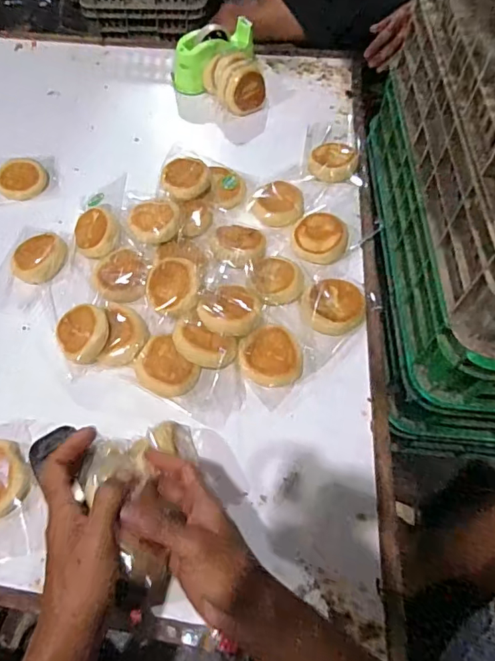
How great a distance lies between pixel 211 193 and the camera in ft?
2.897

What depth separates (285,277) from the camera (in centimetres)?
80.3

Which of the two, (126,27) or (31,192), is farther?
(126,27)

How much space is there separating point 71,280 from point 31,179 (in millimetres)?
252

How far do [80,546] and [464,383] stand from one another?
0.543 m

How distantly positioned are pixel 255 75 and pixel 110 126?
33.5cm

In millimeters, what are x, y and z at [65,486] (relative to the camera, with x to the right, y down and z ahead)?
(-154, 129, 398)

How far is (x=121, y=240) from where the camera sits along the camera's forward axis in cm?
83.0

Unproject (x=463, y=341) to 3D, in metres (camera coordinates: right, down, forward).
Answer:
(0.245, 0.008, 0.613)

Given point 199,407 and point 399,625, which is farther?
point 199,407

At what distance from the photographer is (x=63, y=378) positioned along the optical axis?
72.9 cm

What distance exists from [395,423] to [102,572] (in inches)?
24.10

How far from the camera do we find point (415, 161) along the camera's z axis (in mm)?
741

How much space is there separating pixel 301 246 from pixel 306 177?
0.531 feet

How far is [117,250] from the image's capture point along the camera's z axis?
2.646ft

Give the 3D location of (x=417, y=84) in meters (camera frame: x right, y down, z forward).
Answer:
(0.250, -0.372, 0.739)

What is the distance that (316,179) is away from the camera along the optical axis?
92.8cm

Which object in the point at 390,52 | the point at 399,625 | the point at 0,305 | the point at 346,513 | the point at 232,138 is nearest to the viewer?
the point at 399,625

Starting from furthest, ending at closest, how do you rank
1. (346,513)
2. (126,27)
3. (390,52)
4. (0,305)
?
(126,27), (390,52), (0,305), (346,513)

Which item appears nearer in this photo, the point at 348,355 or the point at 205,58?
the point at 348,355

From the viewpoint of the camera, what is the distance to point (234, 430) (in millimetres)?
721

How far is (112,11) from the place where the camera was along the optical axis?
1.373m

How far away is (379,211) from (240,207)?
0.812 feet
